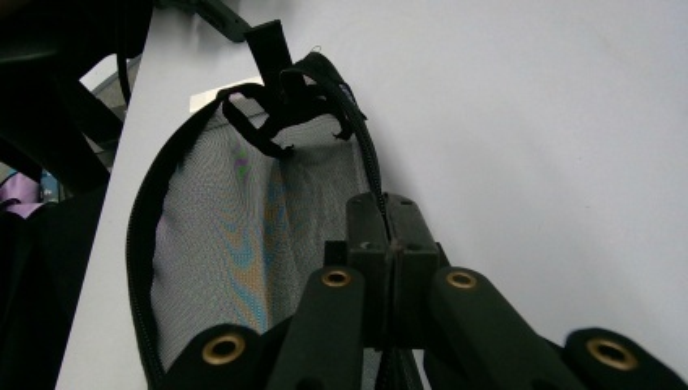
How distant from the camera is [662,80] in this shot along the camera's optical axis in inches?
8.34

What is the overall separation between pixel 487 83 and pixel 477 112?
0.027 meters

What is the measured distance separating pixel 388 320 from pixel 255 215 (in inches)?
5.93

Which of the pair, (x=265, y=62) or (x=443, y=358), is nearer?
(x=443, y=358)

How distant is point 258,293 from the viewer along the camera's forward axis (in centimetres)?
19.2

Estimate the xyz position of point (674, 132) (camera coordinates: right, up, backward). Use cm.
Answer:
(18.2, 3.4, -19.3)

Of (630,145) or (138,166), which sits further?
(138,166)

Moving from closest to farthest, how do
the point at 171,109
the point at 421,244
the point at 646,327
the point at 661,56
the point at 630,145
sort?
the point at 421,244, the point at 646,327, the point at 630,145, the point at 661,56, the point at 171,109

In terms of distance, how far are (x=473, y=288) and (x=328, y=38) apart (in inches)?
10.20

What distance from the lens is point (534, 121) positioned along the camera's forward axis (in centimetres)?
21.2

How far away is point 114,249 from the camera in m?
0.215

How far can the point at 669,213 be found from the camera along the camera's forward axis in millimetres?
172

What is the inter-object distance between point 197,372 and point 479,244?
0.156 m

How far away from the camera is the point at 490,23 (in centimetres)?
26.1

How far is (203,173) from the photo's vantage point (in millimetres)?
235

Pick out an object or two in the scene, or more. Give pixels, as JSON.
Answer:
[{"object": "mesh", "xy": [245, 236]}]

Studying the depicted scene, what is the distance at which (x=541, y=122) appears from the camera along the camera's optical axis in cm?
21.1

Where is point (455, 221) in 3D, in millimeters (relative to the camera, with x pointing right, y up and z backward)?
(59, -14, -187)
